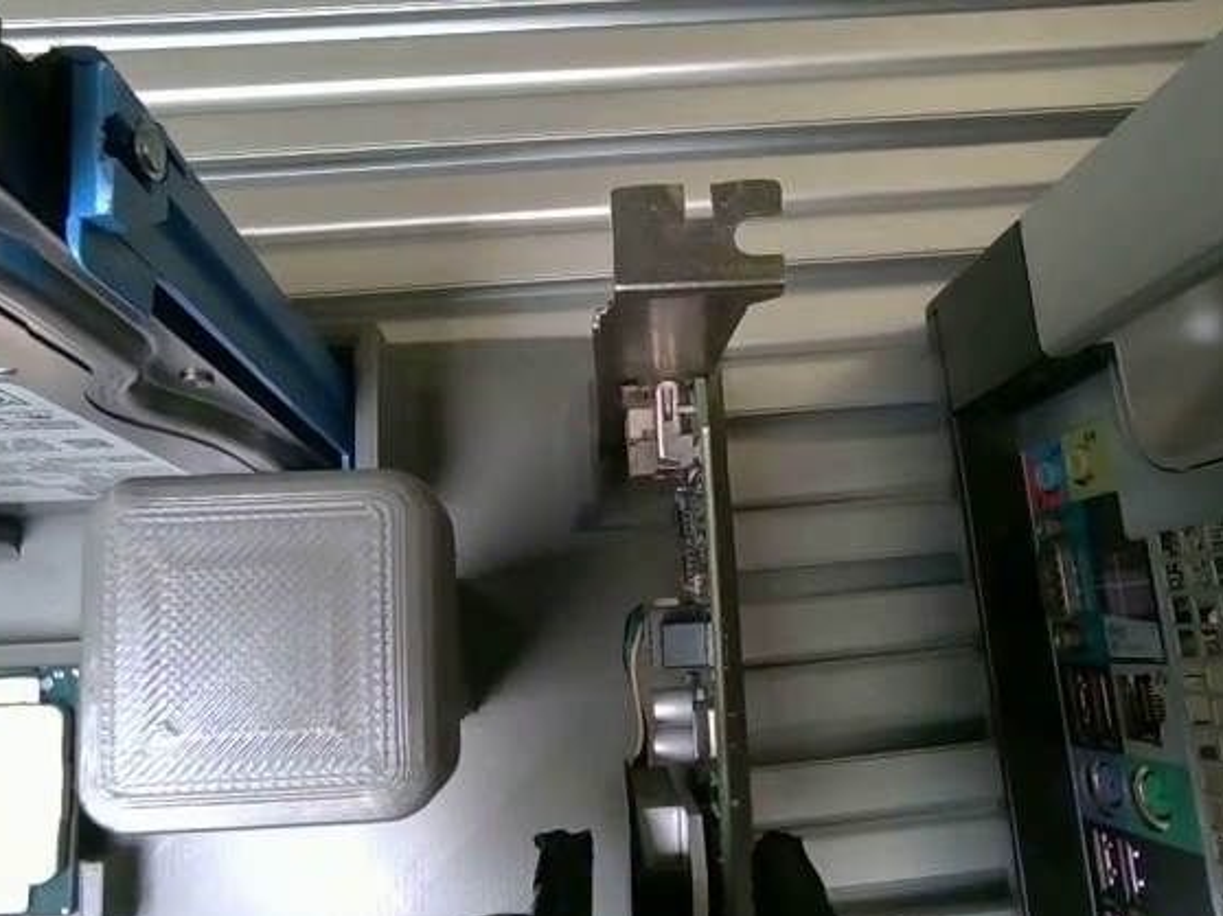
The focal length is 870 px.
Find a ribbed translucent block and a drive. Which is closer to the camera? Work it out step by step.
Ribbed translucent block: pixel (268, 645), depth ≈ 6.7 cm
Drive: pixel (14, 364), depth ≈ 10.4 cm
Compare the depths: 6.7 < 10.4
Closer: ribbed translucent block
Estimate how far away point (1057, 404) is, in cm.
19.1
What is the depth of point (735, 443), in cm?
22.2
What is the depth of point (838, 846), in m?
0.210
